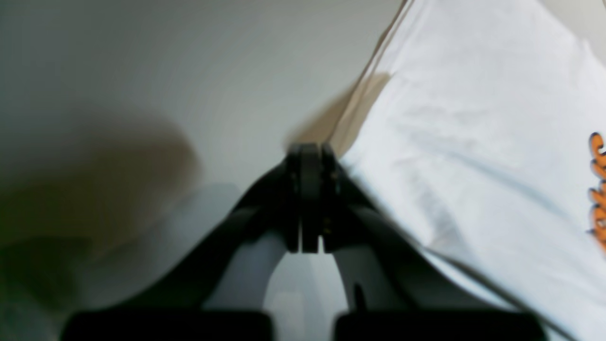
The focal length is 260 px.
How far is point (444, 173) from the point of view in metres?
0.212

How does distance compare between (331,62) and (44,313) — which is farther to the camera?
(331,62)

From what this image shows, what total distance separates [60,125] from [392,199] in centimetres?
24.1

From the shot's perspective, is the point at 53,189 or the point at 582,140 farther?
the point at 582,140

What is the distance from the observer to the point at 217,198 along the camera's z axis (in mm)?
179

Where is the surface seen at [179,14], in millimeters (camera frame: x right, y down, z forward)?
(-103, -127, 205)

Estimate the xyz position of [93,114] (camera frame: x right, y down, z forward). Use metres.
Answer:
(-0.148, -0.041, 0.176)

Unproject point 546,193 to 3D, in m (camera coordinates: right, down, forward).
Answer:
(0.211, 0.018, 0.225)

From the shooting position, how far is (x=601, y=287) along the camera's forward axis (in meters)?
0.219

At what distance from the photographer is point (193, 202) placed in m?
0.176

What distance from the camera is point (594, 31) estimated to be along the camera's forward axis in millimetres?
292

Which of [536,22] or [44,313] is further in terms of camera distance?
[536,22]

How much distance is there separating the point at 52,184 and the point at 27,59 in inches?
3.66

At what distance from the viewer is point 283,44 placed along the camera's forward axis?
0.215m

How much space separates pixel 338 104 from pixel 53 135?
201 mm

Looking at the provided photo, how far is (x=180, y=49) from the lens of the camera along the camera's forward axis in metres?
0.198

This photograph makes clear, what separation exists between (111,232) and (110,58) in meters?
0.126

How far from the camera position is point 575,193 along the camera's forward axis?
0.759ft

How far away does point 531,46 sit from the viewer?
0.265 meters

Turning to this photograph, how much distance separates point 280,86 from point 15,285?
211 millimetres

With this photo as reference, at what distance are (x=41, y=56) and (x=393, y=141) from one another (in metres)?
0.265
